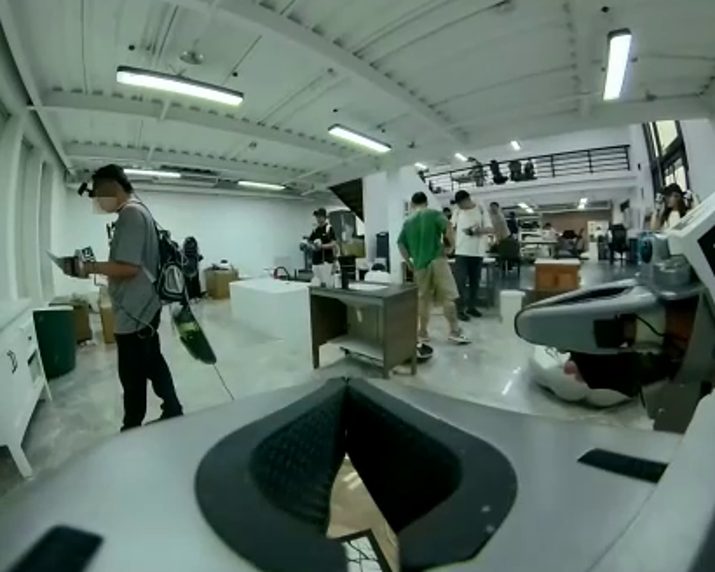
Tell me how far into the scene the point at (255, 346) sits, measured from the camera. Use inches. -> I'd say 112.5 in.
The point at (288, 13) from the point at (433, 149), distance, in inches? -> Around 137.3 in.
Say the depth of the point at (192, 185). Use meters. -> That's 4.562 m.
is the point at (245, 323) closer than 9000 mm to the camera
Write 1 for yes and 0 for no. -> 1
